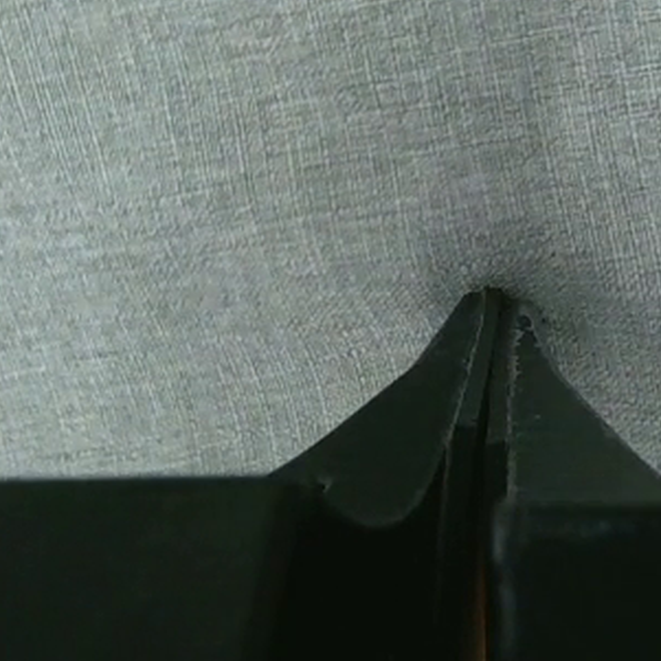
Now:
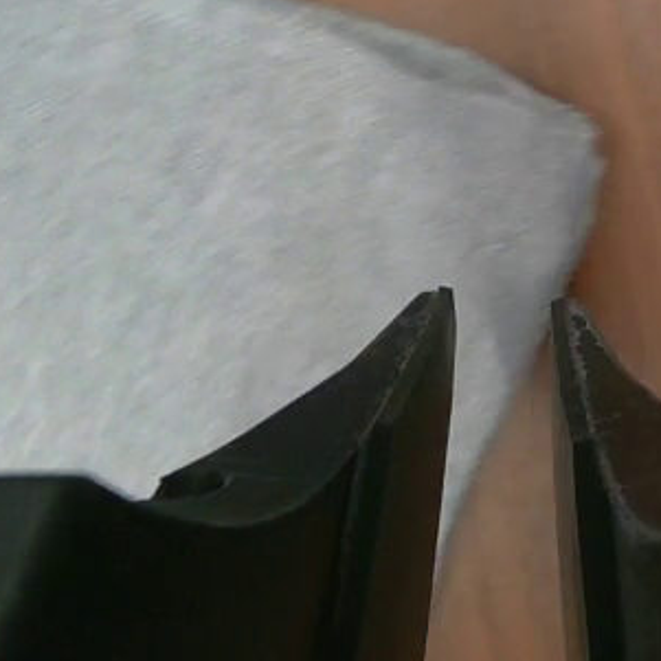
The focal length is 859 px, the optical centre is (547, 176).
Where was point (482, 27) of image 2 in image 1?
out of view
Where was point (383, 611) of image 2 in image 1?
on the gripper
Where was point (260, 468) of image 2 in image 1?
on the gripper
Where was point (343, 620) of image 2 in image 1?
on the gripper
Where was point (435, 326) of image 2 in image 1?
on the gripper
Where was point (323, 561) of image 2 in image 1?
on the gripper
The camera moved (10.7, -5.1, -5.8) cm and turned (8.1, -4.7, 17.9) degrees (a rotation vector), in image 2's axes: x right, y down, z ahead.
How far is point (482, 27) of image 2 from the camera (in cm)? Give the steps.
In image 1: out of view, so can't triangulate
Depth by eye ≈ 18.4 cm
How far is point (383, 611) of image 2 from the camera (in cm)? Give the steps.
In image 1: it moves with the camera, so can't triangulate
Depth by eye ≈ 9.0 cm
